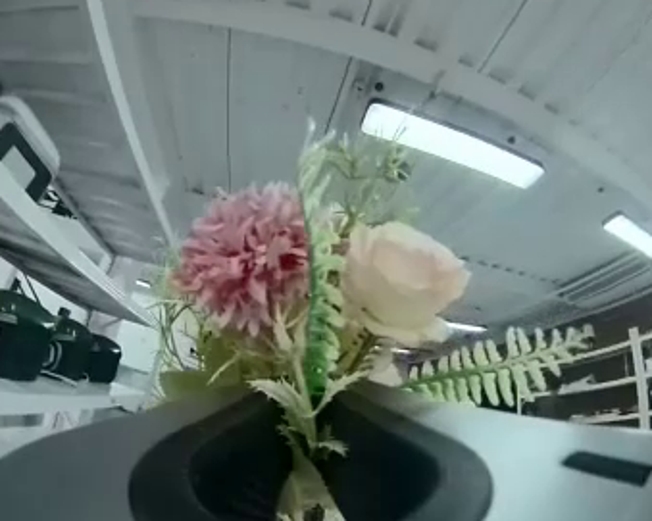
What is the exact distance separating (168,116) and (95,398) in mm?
1931

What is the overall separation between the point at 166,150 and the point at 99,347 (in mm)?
1573

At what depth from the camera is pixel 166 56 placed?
4.664 feet

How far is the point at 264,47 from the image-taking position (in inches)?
55.38

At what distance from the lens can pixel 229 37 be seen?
1.346 metres

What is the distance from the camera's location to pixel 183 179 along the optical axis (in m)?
2.571

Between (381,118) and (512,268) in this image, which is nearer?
(381,118)

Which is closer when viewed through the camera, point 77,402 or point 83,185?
point 77,402

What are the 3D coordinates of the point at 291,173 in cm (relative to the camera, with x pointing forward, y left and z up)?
(240.6, 29.3, 74.6)

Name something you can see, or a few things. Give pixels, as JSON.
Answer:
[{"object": "blooms", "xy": [399, 283]}]

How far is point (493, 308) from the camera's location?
4664 millimetres

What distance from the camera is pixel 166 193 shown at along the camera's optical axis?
2366 mm

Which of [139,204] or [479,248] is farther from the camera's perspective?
[479,248]

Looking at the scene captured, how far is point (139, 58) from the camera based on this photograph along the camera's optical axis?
4.082 feet

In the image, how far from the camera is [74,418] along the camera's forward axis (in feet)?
4.331

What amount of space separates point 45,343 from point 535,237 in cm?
386.3

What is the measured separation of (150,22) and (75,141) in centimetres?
103.3

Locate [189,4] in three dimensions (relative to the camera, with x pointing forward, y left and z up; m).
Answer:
(1.041, 0.663, 1.283)
